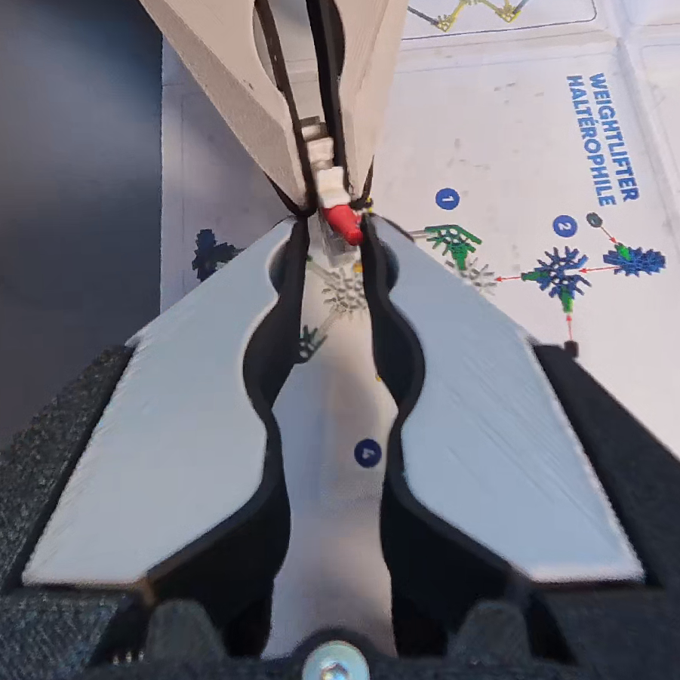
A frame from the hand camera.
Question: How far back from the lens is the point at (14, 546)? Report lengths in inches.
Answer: Looks like 2.7 in.

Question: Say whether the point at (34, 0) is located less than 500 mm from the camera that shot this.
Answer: Yes

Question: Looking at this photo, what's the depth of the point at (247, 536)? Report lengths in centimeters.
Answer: The point at (247, 536) sits about 7.1 cm away.

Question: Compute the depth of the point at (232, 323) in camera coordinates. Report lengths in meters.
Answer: I'd say 0.099 m.

